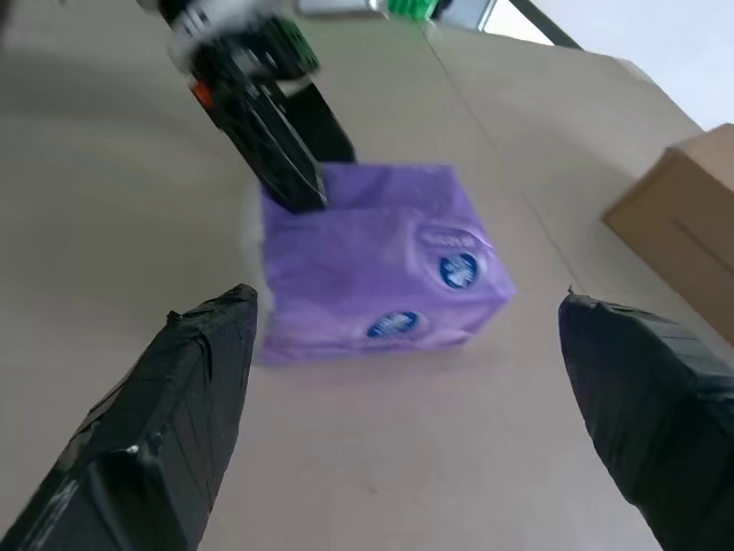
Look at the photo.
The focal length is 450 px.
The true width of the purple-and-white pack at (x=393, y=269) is 111 mm.
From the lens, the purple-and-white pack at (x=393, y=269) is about 204 mm away.
